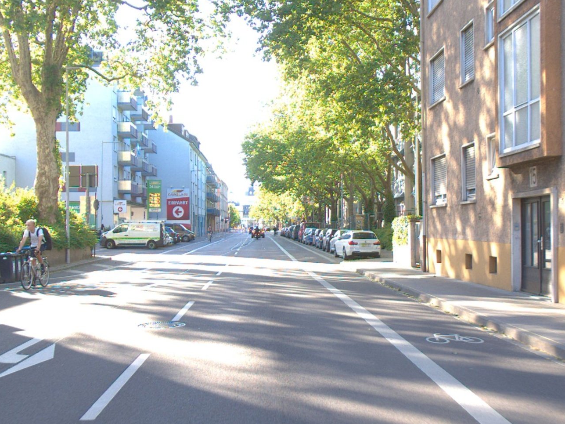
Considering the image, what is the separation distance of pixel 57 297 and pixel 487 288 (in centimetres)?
946

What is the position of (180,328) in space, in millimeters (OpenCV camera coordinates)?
(-1512, 1653, 10535)

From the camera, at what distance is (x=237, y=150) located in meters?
71.1

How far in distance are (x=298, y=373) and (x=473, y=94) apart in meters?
12.4

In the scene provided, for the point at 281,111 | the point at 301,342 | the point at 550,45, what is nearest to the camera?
the point at 301,342

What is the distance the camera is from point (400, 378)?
6998 millimetres

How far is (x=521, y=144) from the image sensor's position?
1411 cm

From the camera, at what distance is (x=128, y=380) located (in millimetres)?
7059

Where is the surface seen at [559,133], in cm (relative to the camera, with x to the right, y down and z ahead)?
(501, -135, 1273)

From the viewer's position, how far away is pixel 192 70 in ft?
132

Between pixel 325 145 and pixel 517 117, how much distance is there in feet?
123

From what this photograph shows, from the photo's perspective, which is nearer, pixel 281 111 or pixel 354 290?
pixel 354 290

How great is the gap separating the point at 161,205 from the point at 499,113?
65334 mm

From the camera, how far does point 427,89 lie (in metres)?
22.8

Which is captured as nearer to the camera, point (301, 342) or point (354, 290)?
point (301, 342)

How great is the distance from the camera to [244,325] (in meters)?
10.8

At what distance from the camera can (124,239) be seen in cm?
5412

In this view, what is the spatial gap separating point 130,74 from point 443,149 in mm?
28210

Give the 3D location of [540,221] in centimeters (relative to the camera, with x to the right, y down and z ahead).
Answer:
(522, 18, 1417)

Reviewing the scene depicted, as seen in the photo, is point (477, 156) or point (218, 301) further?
point (477, 156)

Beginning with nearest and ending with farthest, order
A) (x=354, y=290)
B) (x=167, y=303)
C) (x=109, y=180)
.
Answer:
1. (x=167, y=303)
2. (x=354, y=290)
3. (x=109, y=180)

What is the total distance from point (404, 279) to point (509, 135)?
16.8 feet

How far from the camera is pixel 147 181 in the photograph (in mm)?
77954
